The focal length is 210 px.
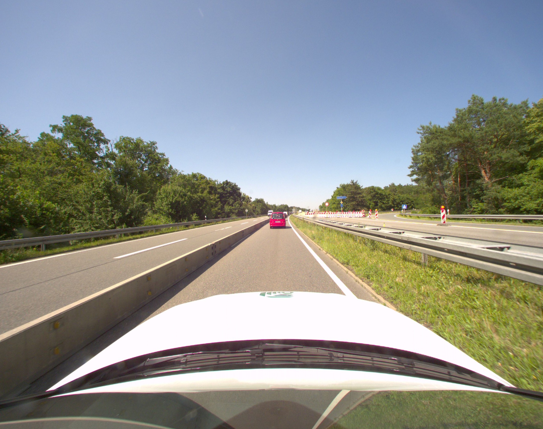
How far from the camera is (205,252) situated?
6.63 meters

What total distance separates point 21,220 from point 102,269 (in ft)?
25.0

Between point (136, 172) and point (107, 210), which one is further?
point (136, 172)

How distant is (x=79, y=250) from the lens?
963cm

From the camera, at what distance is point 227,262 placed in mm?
6683

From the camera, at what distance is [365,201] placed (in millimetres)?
70847

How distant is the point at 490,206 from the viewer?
2332 cm

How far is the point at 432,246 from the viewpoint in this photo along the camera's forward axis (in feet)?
12.7

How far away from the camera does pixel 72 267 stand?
640cm

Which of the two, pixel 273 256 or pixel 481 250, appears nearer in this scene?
pixel 481 250

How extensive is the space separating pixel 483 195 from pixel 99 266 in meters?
38.0

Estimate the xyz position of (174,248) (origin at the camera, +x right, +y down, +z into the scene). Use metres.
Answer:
(-4.55, 1.56, 9.84)

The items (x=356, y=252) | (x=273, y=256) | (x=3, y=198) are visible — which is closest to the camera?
(x=356, y=252)

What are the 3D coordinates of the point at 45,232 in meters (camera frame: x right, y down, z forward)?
(-11.57, 0.88, 10.76)

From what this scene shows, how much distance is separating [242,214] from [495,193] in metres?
55.0

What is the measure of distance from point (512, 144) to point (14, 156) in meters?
51.0

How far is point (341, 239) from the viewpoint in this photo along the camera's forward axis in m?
8.75

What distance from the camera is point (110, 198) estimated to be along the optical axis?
18.1 m

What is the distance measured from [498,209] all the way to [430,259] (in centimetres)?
2937

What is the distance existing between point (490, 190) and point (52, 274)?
34.9 m

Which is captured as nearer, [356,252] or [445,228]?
[356,252]

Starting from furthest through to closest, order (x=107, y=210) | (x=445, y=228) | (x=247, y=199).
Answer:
(x=247, y=199)
(x=107, y=210)
(x=445, y=228)

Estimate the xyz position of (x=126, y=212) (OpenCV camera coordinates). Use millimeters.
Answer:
(-12585, -180, 18187)
